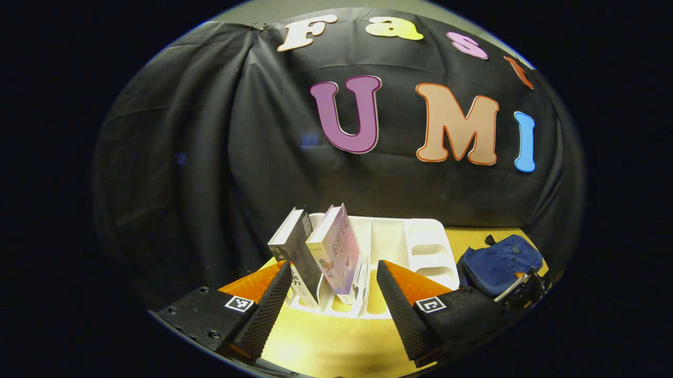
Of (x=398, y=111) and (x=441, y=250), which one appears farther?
(x=398, y=111)

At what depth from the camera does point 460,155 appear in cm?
41.7

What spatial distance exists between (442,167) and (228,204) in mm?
813

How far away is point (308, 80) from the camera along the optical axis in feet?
1.430

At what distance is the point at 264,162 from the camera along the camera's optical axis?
0.586 meters

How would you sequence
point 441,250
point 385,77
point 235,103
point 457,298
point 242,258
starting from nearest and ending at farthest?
point 457,298, point 441,250, point 385,77, point 235,103, point 242,258

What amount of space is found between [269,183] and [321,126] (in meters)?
0.317

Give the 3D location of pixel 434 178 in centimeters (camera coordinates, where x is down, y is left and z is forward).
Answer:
(-5.7, -32.5, 49.5)

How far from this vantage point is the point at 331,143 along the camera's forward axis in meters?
0.544

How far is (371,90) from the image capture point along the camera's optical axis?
0.399 metres

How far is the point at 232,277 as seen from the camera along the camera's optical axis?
1.974 ft

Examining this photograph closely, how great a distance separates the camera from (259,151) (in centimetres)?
56.4

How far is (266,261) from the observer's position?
0.748 metres

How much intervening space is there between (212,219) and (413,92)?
86.0 centimetres

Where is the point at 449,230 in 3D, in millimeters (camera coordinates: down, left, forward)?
(177, -465, 570)

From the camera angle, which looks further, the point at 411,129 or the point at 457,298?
the point at 411,129

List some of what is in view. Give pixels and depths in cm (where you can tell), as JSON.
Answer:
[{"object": "schoolbag", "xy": [499, 263]}, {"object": "pink-purple book", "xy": [337, 249], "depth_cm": 27.0}, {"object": "white bookshelf", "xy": [420, 247], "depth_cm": 29.9}, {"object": "grey-white book", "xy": [294, 252]}]

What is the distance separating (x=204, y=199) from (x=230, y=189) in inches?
4.83
